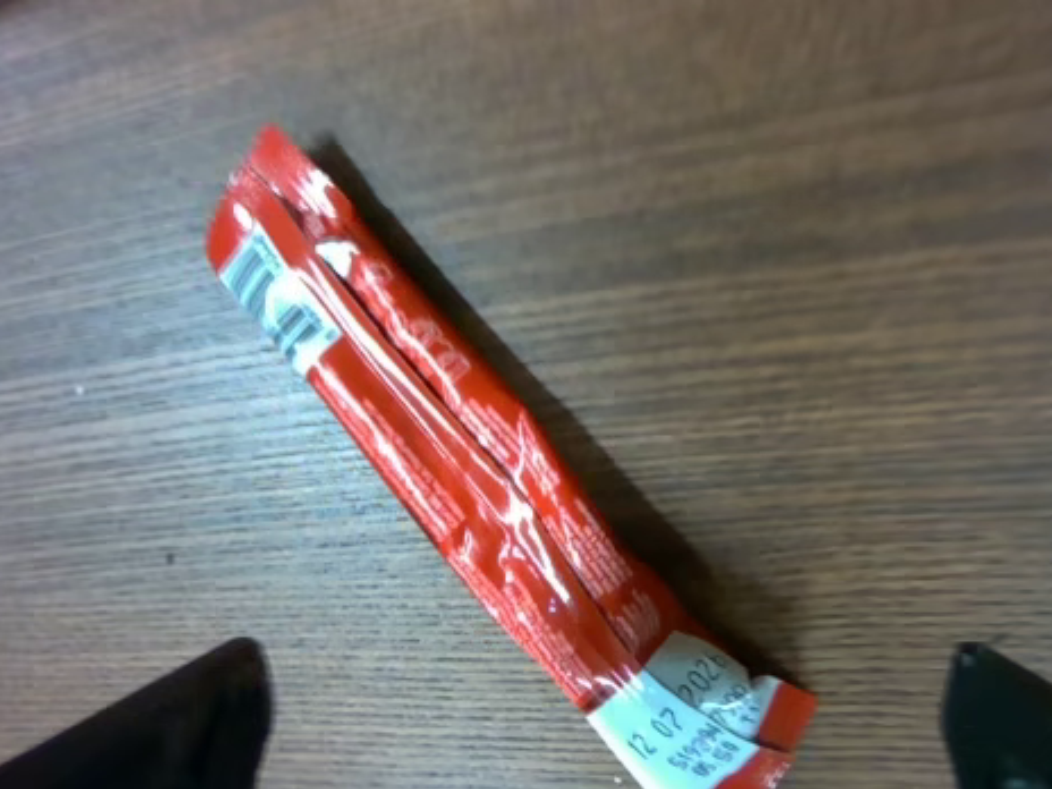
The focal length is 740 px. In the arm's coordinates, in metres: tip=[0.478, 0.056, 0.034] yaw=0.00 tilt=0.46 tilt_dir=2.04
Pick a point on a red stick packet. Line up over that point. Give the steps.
Red stick packet: pixel (697, 724)
Spot straight below the gripper: (649, 605)
Gap right in the image ≈ 0.008 m
Gap up in the image ≈ -0.018 m
Image right, in the arm's axes = (cos(yaw), sin(yaw)) = (cos(0.00), sin(0.00)) = (1.000, 0.000)
Image up, in the arm's axes = (-sin(yaw), cos(yaw)) = (0.000, 1.000)
Move = gap right * image right + gap up * image up = 0.008 * (1.000, 0.000) + (-0.018) * (0.000, 1.000) = (0.008, -0.018) m
Target = tip + move = (0.478, 0.056) + (0.008, -0.018) = (0.486, 0.038) m
Distance to move = sqrt(0.008^2 + (-0.018)^2) = 0.01970 m
Lined up before moving (within 0.02 m)? 0.01970 < 0.02, so yes
